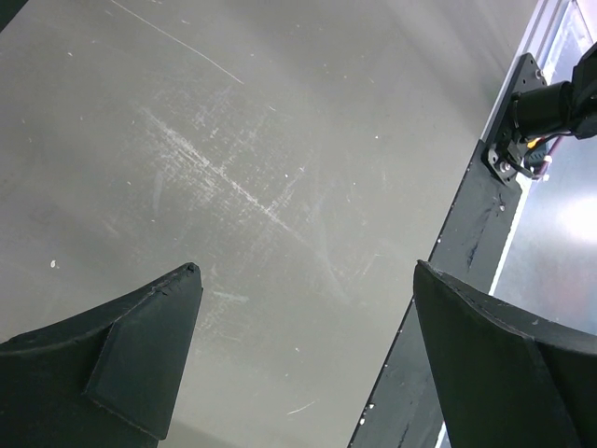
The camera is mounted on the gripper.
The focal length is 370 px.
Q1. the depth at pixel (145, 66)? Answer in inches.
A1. 9.3 inches

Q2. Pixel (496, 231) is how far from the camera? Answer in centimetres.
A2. 46.8 centimetres

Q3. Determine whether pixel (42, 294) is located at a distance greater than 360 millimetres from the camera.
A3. no

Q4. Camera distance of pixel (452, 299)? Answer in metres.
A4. 0.107 metres

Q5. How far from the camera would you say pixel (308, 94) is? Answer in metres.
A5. 0.309 metres

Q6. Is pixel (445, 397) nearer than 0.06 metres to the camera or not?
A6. no

